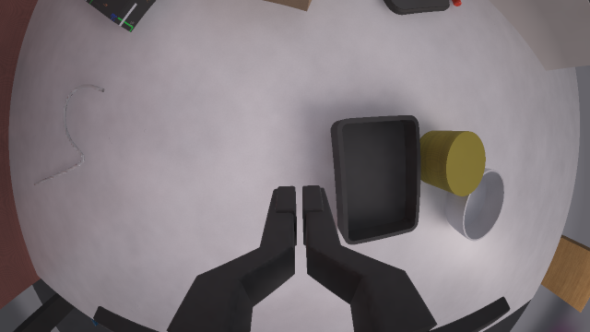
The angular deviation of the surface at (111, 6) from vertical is 90 deg.
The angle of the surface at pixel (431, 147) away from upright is 0 deg.
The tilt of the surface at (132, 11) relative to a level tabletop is 90 deg.
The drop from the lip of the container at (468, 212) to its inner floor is 0.02 m.
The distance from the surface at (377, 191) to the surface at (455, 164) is 0.06 m.
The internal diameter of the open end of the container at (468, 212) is 0.06 m.
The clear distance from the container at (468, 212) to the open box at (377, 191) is 0.04 m.
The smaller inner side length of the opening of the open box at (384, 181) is 0.05 m.
